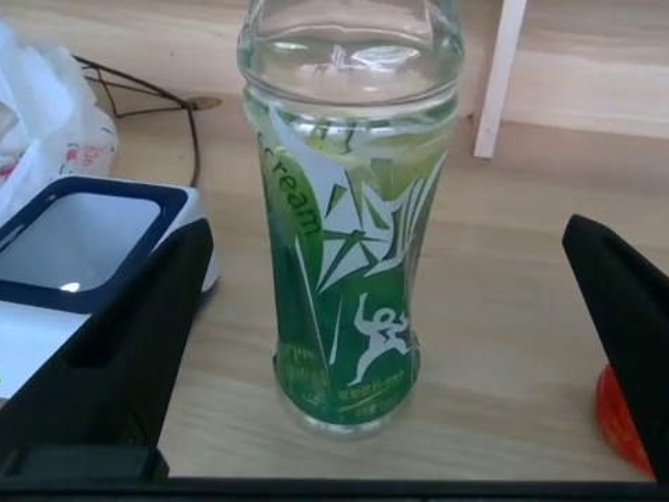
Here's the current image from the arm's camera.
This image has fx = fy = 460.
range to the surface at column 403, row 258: 5.9 in
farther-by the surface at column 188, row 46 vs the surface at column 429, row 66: 17.6 in
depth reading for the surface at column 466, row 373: 9.4 in
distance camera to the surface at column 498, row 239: 13.0 in
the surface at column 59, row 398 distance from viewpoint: 2.8 in
